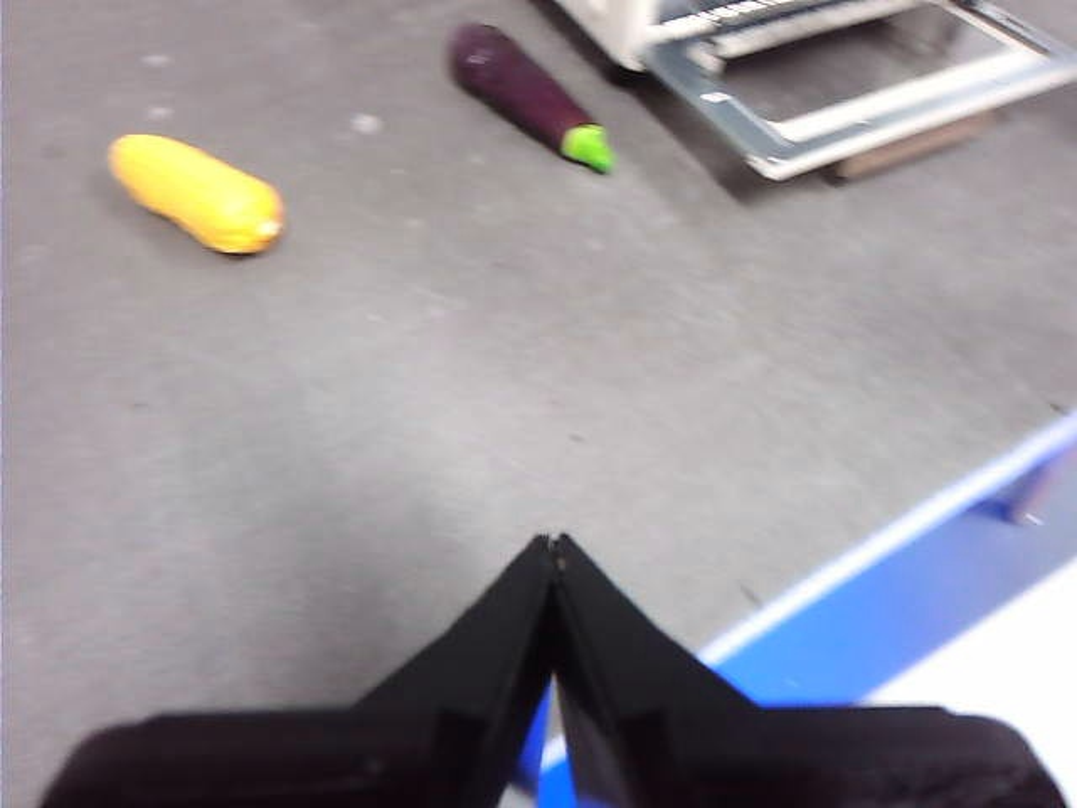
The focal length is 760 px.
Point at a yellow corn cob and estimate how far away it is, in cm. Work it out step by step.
Location: (233, 211)
Opposite edges: (178, 222), (211, 158)
Size in pixels = √((211 - 178)² + (222 - 158)²) = 72 px
Actual size ≈ 4.5 cm
Distance from the camera = focal length × actual size / size in pixels = 760 × 4.5 / 72 = 47.5 cm
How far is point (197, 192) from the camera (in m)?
0.456
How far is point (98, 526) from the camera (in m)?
0.369
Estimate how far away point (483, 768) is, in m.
0.072
